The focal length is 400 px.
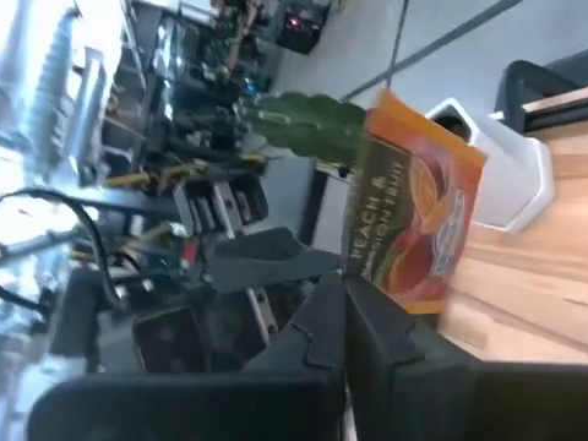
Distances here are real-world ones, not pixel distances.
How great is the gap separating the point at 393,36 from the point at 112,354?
126.81 inches

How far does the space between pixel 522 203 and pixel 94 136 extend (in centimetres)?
548.7

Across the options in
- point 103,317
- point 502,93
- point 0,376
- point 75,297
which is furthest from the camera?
point 0,376

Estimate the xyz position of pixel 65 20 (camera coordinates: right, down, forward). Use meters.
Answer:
(-2.532, -2.225, 4.444)

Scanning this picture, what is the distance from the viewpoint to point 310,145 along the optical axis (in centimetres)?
42.1

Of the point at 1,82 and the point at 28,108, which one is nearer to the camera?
the point at 1,82

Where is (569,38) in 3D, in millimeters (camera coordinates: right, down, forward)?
(1041, -687, 1459)

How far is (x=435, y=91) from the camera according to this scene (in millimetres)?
2271

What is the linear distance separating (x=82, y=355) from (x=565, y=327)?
1.480 ft

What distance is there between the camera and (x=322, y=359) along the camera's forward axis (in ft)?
0.199

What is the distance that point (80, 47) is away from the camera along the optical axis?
482.1 cm

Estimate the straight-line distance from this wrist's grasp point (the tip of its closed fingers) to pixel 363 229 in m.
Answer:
0.020

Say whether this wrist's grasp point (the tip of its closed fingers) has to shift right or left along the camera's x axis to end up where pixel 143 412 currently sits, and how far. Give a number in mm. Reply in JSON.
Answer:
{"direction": "left", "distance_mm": 27}

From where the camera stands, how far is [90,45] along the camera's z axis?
4.896 metres

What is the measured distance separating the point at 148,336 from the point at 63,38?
532.8 centimetres

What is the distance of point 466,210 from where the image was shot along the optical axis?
0.491ft

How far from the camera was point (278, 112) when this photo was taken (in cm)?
40.1

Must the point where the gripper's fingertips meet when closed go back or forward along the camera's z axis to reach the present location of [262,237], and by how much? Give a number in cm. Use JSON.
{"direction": "forward", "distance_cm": 13.4}

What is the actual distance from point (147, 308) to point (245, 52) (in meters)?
5.854

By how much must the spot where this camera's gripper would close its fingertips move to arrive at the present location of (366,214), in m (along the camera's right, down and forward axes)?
(0.008, -0.021, 0.009)

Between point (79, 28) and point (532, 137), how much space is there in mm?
5554

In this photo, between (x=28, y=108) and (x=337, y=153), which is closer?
(x=337, y=153)

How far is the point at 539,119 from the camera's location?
47.7cm

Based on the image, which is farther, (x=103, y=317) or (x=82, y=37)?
(x=82, y=37)

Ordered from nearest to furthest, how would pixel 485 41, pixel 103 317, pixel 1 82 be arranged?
1. pixel 103 317
2. pixel 485 41
3. pixel 1 82

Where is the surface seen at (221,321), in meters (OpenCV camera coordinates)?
(-0.043, 0.060, 0.236)

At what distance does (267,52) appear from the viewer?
5738mm
